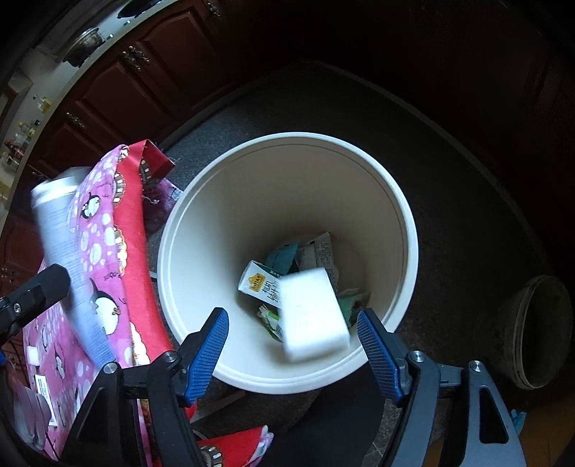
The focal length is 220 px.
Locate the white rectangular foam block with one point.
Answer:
(313, 313)

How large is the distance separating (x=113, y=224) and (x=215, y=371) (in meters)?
0.177

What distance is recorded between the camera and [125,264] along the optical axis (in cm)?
16.2

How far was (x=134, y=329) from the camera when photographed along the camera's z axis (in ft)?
0.440

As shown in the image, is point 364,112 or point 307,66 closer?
point 364,112

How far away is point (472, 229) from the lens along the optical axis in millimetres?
526

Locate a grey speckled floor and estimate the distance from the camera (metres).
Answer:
[449, 216], 0.562 metres

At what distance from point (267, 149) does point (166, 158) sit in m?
0.231

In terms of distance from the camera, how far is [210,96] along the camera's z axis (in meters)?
0.927

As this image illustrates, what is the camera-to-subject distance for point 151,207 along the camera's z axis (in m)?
0.393

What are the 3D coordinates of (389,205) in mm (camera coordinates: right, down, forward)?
(95, -47, 191)

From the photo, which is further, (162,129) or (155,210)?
(162,129)

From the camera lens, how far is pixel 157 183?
36.2cm

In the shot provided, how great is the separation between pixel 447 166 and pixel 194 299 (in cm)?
85.1

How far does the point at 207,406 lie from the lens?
59.6 centimetres

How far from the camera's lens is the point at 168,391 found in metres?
0.055

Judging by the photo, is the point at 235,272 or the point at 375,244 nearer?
the point at 375,244

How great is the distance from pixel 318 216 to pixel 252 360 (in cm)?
24.1

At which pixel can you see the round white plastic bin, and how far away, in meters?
(288,172), 0.273 meters

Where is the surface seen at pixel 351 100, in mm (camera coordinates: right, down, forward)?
(282, -704, 800)
